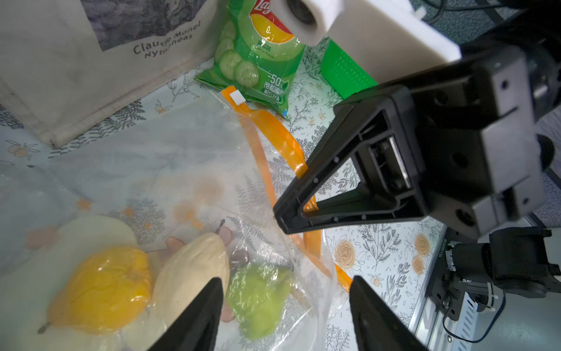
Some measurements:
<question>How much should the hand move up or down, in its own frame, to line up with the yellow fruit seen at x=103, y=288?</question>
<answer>down by 0.085 metres</answer>
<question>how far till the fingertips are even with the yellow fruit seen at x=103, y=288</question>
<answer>0.057 metres</answer>
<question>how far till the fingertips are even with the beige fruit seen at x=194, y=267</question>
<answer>0.083 metres</answer>
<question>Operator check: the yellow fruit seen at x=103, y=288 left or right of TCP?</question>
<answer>left</answer>
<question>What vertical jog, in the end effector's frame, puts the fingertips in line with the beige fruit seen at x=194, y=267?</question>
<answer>down by 0.089 metres</answer>
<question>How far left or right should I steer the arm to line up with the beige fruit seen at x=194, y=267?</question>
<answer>left by 0.095 metres</answer>
